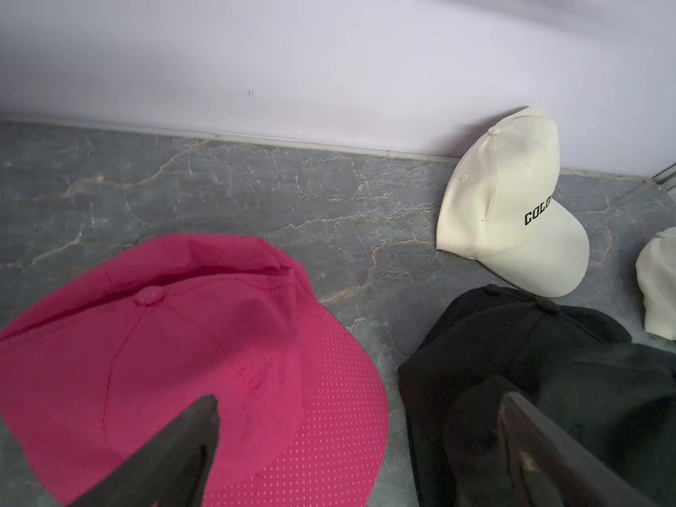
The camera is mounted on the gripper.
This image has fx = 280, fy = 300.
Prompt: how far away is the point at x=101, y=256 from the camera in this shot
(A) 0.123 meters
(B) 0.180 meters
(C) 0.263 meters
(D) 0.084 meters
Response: C

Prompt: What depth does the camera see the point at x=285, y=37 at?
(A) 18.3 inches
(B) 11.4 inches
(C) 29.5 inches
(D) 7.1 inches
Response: B

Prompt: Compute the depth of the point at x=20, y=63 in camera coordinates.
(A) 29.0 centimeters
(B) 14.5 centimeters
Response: A

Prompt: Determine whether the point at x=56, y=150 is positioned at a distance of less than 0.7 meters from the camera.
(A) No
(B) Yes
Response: B

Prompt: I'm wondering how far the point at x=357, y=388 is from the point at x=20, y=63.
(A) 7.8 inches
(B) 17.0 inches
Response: B

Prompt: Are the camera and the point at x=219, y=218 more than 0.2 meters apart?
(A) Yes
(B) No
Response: A

